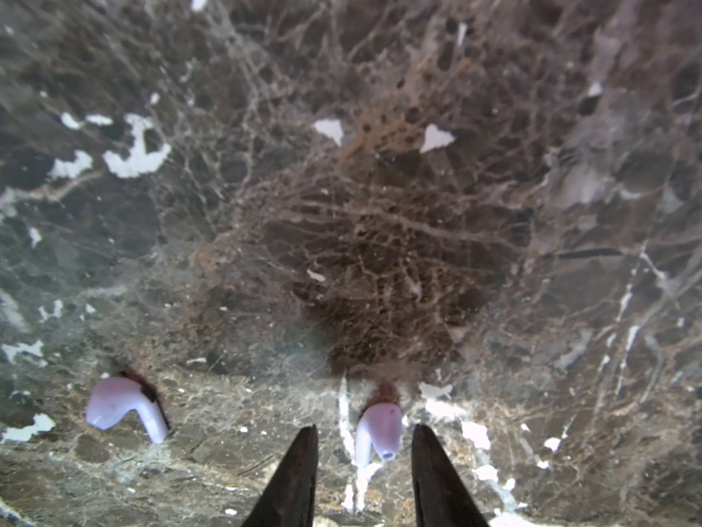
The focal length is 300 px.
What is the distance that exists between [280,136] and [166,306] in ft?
0.227

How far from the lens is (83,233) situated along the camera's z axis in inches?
3.94

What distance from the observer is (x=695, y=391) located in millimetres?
93

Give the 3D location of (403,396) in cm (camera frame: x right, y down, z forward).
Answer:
(2.0, 4.6, 10.7)

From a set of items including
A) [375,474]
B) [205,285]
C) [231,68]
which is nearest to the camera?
[231,68]

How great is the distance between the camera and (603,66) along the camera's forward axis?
6.9cm

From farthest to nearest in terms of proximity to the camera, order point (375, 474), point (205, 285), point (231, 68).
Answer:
point (375, 474) > point (205, 285) > point (231, 68)

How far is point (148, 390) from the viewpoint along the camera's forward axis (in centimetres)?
12.0

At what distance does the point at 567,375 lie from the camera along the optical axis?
3.80 inches

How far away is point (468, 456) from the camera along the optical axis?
0.371ft

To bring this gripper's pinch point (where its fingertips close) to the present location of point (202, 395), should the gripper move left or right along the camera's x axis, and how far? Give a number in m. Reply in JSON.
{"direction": "left", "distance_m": 0.061}

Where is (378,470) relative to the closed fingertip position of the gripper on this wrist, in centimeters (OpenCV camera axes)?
(0.9, 2.8, 2.8)

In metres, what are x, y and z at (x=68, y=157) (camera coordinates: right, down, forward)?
(-0.084, -0.029, 0.092)

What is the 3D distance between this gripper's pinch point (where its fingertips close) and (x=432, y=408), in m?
0.032

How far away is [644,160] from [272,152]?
98 mm

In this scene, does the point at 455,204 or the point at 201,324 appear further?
the point at 201,324

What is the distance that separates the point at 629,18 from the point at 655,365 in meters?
0.094

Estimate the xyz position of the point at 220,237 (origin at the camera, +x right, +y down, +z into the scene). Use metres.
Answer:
(-0.041, -0.007, 0.095)

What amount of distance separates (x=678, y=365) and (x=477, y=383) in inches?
2.49

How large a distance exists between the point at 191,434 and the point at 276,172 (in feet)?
0.363

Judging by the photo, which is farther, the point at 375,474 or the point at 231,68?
the point at 375,474

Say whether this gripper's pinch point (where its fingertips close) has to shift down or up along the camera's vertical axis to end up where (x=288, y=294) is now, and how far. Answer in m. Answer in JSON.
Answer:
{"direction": "up", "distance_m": 0.044}

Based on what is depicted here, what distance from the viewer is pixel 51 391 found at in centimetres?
12.6

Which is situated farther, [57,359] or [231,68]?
[57,359]

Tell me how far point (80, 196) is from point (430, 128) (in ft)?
0.351

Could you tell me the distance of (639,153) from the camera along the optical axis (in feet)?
0.241

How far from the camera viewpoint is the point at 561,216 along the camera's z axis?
0.081m
